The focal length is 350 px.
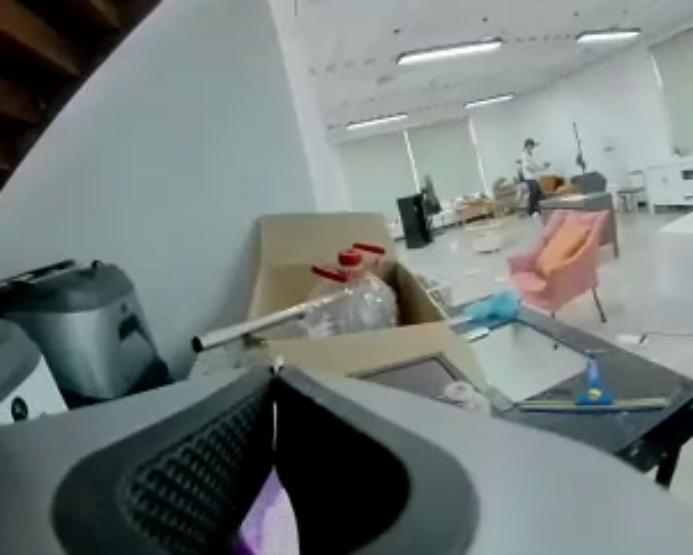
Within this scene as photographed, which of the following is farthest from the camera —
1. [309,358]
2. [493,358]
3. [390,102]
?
[390,102]

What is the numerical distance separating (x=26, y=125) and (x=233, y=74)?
38.24 inches

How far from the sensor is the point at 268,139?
1.394 m

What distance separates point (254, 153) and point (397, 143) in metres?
4.512

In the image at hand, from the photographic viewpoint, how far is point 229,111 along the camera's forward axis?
1317 mm

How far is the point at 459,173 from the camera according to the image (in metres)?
5.448

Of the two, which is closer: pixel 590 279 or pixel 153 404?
pixel 153 404

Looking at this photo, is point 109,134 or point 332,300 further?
point 109,134

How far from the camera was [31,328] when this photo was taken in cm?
80.4

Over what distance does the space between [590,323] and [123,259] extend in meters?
3.356

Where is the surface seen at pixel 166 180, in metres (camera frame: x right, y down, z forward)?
(-0.762, -0.396, 1.310)

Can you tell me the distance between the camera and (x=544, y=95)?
189.50 inches

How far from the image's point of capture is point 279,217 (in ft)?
4.736

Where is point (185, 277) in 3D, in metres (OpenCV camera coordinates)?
(-0.699, 0.019, 1.429)

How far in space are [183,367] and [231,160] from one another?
0.980 metres

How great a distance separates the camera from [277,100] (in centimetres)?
136.8

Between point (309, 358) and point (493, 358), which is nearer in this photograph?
point (309, 358)

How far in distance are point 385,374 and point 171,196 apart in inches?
46.88

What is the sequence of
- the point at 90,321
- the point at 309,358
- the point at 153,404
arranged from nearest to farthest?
the point at 153,404
the point at 309,358
the point at 90,321

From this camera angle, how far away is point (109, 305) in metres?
0.989

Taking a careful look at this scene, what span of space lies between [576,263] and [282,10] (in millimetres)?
2746

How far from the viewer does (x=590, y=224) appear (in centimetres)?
265.8

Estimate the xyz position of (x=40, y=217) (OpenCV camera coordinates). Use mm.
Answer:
(-1370, -211, 1189)
